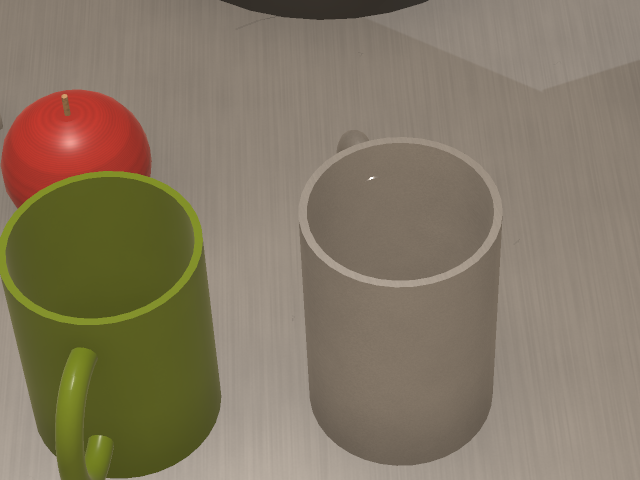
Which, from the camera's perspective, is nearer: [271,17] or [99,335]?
[99,335]

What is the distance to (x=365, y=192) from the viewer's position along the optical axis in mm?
726

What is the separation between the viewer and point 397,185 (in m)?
0.73

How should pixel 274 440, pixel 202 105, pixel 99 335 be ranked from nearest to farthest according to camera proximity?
pixel 99 335
pixel 274 440
pixel 202 105

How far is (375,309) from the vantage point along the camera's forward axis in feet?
2.21

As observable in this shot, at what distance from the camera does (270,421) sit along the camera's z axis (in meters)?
0.76

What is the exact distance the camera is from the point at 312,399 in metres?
0.75

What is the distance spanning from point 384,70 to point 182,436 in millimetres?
230

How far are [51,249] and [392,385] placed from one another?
141mm

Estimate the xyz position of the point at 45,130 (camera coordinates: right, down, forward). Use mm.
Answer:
(-112, -45, 790)

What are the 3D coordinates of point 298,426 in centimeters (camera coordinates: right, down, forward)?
(-0.8, 7.3, 75.6)

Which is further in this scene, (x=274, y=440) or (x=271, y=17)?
(x=271, y=17)

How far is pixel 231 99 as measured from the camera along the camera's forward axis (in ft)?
2.89

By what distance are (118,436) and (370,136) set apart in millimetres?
207

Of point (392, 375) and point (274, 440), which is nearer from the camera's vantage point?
point (392, 375)

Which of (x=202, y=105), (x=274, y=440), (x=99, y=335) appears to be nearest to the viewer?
(x=99, y=335)

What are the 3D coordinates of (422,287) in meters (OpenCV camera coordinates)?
(0.035, 0.016, 0.665)

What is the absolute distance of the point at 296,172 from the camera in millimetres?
848

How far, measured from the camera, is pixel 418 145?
709 mm

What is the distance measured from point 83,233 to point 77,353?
0.07 meters

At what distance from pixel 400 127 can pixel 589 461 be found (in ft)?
0.64

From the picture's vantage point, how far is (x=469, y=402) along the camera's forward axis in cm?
72.9

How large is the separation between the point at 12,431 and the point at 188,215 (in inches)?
4.85
